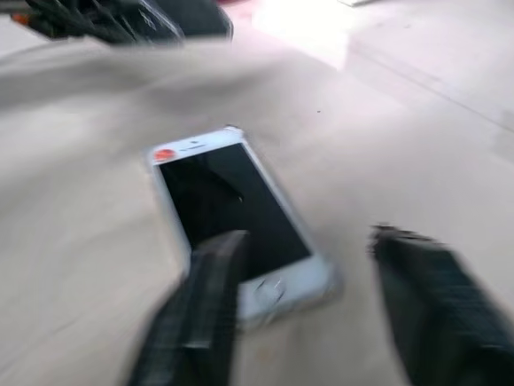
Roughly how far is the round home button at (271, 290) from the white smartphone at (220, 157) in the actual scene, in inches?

3.4 inches or so.

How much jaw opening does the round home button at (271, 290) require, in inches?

Close to 0.6 inches.

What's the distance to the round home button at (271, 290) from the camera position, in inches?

Around 5.6 inches.

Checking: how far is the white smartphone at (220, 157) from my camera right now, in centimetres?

Its depth is about 19.6 centimetres.

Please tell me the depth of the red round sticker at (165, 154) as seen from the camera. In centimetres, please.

It's about 19.7 centimetres away.

